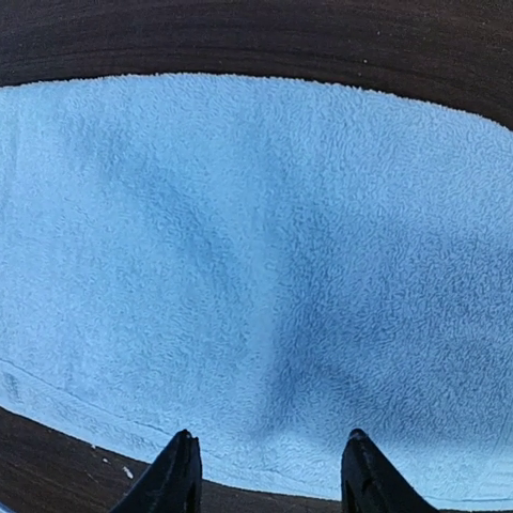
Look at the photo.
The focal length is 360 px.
Is the gripper lined up with the towel @ (266, 266) to within 50 mm? Write 1 for yes and 0 for no.
=> 1
Find the depth of the towel @ (266, 266). Tell me briefly.
=> 135 mm.
